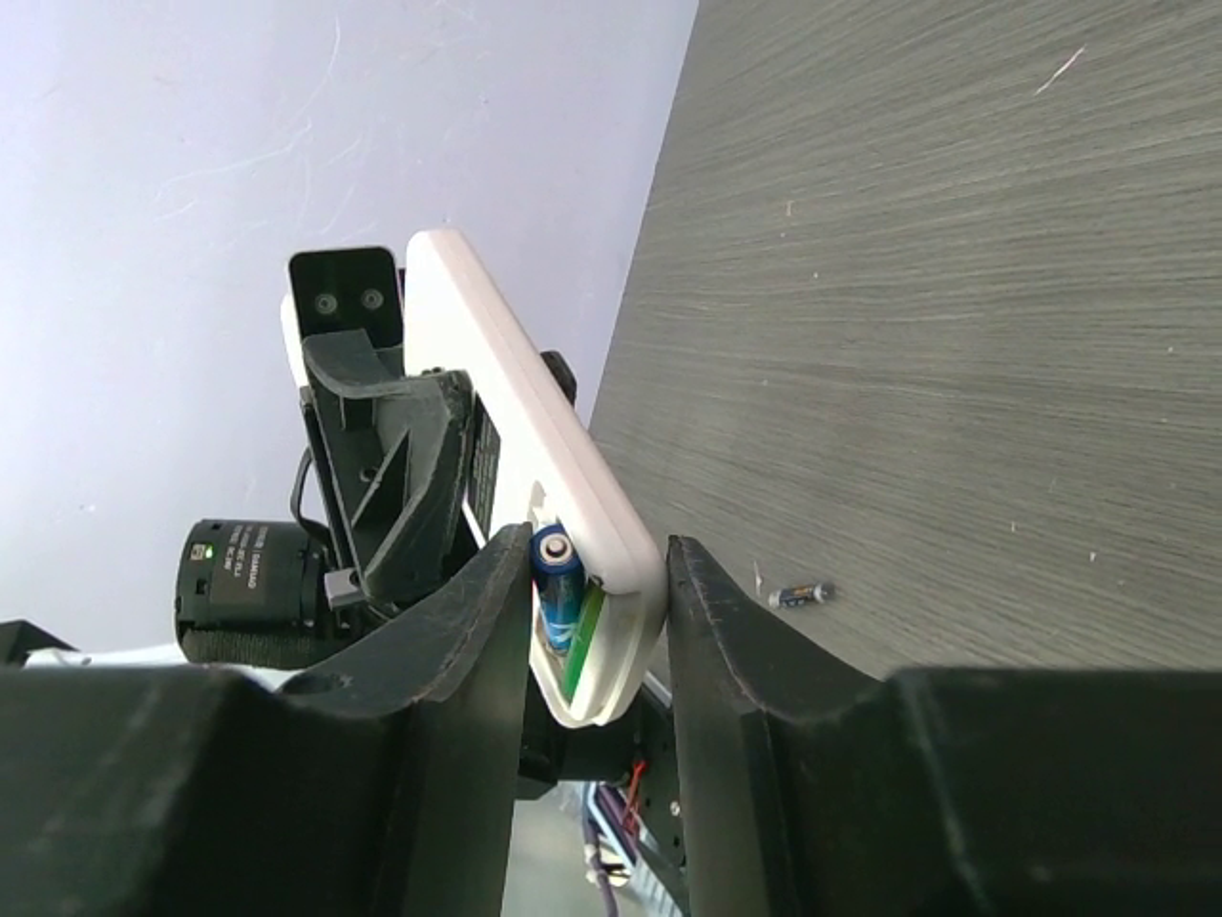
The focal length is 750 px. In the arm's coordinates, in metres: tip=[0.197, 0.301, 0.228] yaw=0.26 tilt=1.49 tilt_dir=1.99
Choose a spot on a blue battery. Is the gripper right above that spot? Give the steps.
Blue battery: pixel (558, 572)
Spot straight below the gripper: (600, 548)
Gap right in the image ≈ 0.022 m (measured parallel to the ground, though from here the point appears left of the landing spot)
Gap up in the image ≈ -0.015 m
Image right, in the arm's axes = (cos(yaw), sin(yaw)) = (cos(0.26), sin(0.26)) = (0.966, 0.257)
Image up, in the arm's axes = (-sin(yaw), cos(yaw)) = (-0.257, 0.966)
Move = gap right × image right + gap up × image up = 0.022 × (0.966, 0.257) + (-0.015) × (-0.257, 0.966) = (0.025, -0.009) m
Goal = tip + move = (0.197, 0.301) + (0.025, -0.009) = (0.222, 0.292) m
Distance to move = √(0.025² + (-0.009)²) = 0.027 m
Lined up (within 0.02 m)? 0.027 ≥ 0.02, so no
